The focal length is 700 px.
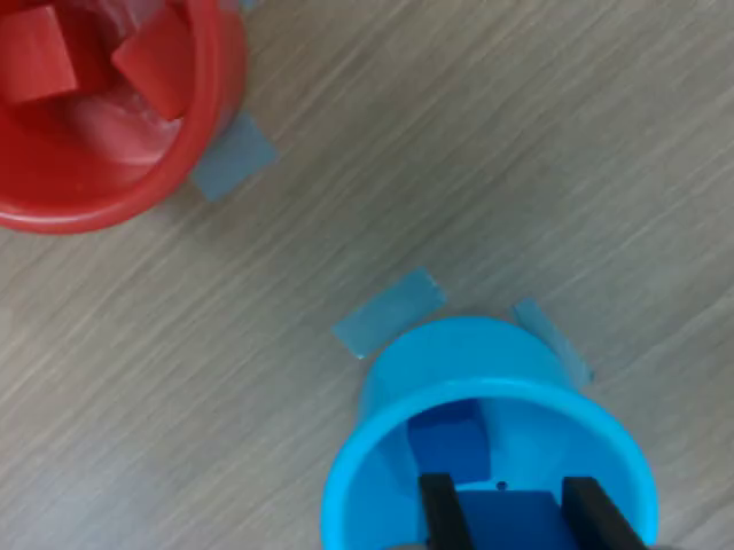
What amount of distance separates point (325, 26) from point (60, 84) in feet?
0.283

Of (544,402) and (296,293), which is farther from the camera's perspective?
(296,293)

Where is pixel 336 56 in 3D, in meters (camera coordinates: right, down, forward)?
(-0.010, -0.076, 0.241)

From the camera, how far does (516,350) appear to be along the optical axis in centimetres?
23.2

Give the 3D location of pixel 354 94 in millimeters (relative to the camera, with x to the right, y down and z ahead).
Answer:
(-4, -64, 244)

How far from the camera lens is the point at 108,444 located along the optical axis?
0.292 m

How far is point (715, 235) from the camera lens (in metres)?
0.255

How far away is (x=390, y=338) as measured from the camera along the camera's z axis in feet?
0.893

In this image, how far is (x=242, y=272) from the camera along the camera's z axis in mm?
266

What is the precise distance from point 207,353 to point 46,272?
0.068 metres

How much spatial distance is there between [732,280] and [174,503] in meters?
0.239

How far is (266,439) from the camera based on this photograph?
288 mm

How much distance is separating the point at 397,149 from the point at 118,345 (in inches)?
5.26

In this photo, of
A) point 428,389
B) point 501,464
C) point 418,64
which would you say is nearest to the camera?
point 428,389

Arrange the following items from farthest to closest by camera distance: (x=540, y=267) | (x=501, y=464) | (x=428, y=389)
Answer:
1. (x=501, y=464)
2. (x=540, y=267)
3. (x=428, y=389)

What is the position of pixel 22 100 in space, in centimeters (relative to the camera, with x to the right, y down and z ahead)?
(-10.6, -5.5, 21.8)

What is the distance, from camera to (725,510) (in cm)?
29.0

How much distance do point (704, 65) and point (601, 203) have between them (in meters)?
0.055

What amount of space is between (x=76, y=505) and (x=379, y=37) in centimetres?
22.9

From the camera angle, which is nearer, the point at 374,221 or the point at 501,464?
the point at 374,221

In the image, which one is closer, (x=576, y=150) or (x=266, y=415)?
(x=576, y=150)

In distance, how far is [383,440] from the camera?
0.901 feet

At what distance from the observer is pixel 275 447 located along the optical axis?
0.949ft
